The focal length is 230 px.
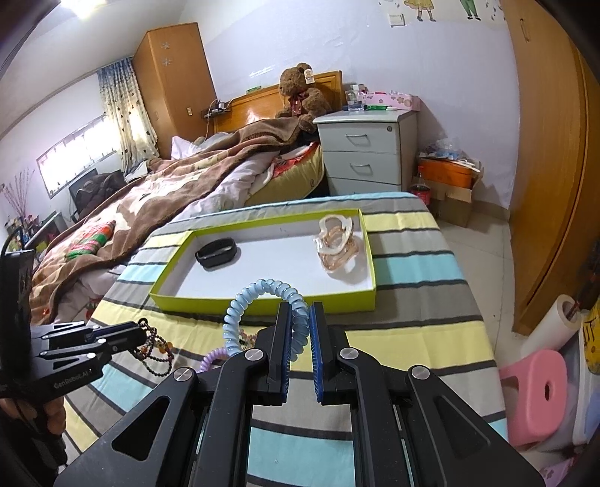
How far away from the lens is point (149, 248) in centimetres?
43.6

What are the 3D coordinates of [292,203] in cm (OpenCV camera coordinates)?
(-1.1, -9.3, 43.8)

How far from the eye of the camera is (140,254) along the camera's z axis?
425mm

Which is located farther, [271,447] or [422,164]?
[422,164]

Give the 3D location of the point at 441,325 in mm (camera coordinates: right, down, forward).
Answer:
(137, 70, 182)

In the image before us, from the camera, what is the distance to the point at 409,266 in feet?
0.824

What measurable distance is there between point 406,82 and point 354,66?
1.106 feet

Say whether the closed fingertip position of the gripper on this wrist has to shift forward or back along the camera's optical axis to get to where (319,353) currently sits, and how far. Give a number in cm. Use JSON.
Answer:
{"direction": "back", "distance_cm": 4.9}

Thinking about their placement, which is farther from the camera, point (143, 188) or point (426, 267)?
point (143, 188)

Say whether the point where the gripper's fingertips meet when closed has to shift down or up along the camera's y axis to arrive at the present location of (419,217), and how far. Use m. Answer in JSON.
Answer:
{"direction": "up", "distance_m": 0.090}

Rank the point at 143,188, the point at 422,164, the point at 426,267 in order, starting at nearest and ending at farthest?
1. the point at 426,267
2. the point at 422,164
3. the point at 143,188

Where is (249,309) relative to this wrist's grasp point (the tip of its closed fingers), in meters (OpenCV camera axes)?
(-0.052, 0.025, 0.106)

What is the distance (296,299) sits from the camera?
128 millimetres

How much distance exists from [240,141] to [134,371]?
1.325 m

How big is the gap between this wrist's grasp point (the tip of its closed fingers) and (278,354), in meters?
0.051

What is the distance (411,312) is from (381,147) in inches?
33.52

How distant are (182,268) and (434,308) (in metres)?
0.347

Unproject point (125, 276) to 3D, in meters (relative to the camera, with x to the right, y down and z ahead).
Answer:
(-0.349, 0.050, 0.370)

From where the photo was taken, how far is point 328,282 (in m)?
0.260

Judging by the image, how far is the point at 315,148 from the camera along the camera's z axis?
1081mm

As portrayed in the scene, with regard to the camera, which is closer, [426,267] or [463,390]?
[463,390]

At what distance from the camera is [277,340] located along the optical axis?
8.7 cm

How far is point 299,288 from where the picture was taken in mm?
263

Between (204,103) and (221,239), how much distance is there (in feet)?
7.361

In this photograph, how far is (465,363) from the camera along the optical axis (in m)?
0.145

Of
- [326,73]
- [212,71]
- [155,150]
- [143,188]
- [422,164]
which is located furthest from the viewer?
[155,150]

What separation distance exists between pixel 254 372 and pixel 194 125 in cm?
242.4
